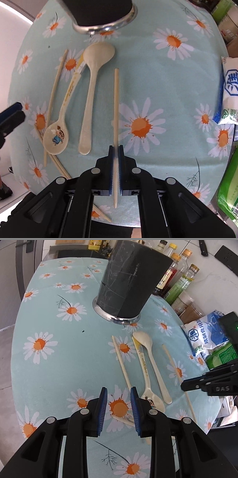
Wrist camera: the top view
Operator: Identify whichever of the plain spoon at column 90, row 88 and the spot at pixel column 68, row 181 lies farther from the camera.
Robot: The plain spoon at column 90, row 88
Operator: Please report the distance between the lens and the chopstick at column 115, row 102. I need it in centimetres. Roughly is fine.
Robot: Roughly 13 cm
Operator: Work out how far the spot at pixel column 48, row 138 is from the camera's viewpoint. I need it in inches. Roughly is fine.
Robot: Roughly 6 in
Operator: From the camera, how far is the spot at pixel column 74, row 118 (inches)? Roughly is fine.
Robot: Roughly 6 in
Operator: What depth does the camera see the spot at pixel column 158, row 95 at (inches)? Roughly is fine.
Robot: Roughly 5 in
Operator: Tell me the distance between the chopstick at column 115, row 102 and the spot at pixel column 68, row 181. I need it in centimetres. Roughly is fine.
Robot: Roughly 10 cm
